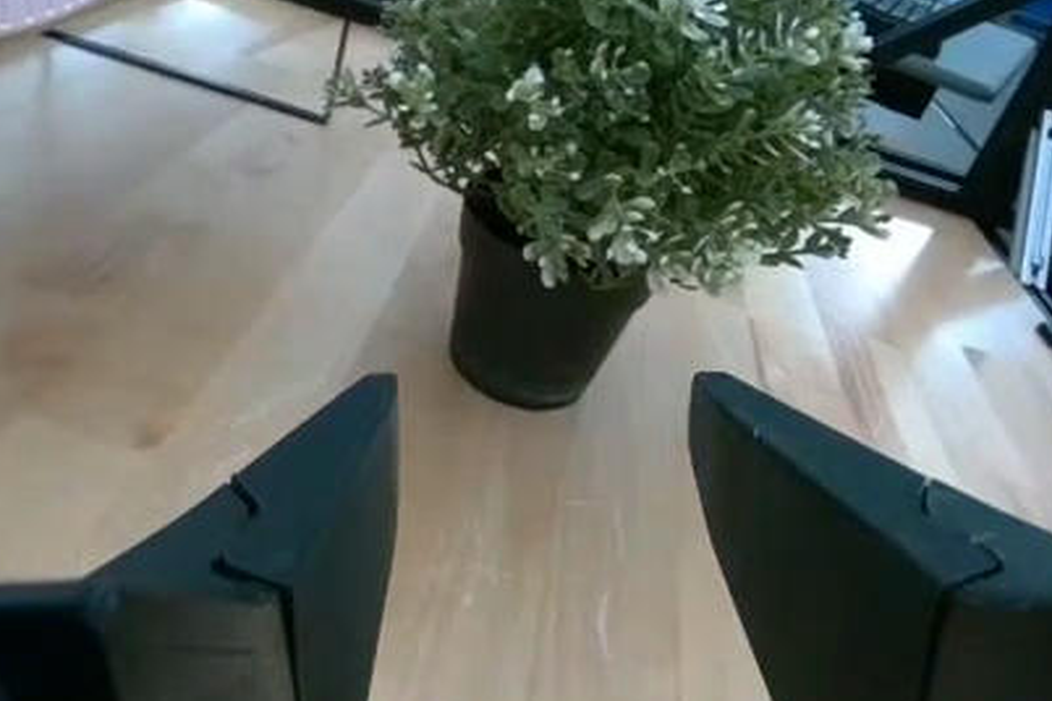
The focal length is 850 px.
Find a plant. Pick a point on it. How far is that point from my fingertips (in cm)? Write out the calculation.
Where the fingertips would meet: pixel (545, 402), depth ≈ 11.0 cm
Plant: pixel (621, 87), depth ≈ 28.4 cm
Forward = object depth - fingertip depth = 28.4 - 11.0 = 17.4 cm
Right of the fingertips ≈ 4.2 cm
Down from the fingertips ≈ -7.5 cm
Straight-line distance = √(forward² + right² + down²) = √(17.4² + 4.2² + (-7.5)²) = 19.4 cm
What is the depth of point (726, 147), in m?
0.29
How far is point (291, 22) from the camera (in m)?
0.74
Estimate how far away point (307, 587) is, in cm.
6.3
